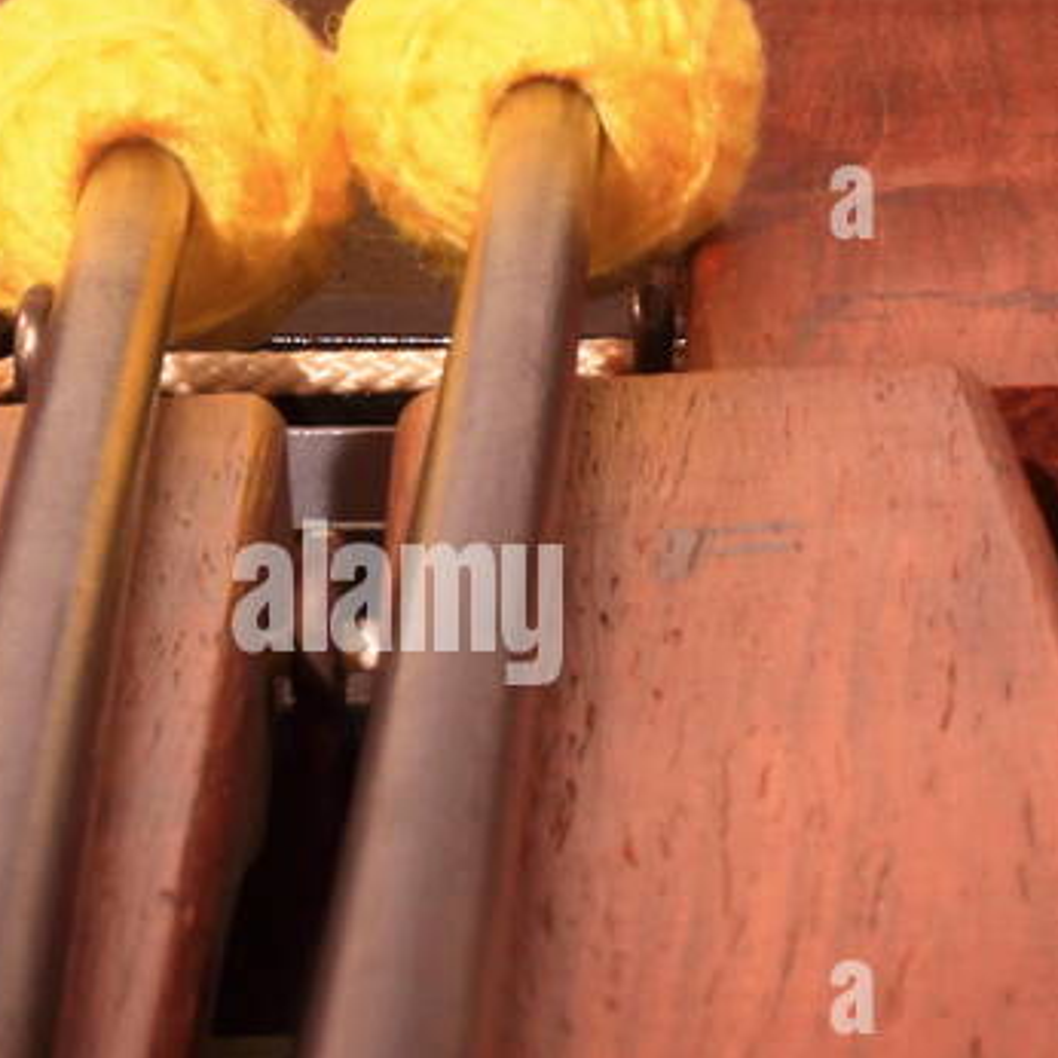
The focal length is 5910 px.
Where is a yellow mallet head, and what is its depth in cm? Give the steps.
Location: (554, 29)
Edge pixels: (340, 25), (759, 93)
Size in pixels = sqrt((759 - 340)^2 + (93 - 25)^2) = 424 px
Physical size ≈ 3.7 cm
Distance = focal length * physical size / size in pixels = 5910 * 3.7 / 424 = 51.6 cm
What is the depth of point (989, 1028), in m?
0.395
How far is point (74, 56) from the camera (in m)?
0.511
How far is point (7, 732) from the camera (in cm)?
41.2
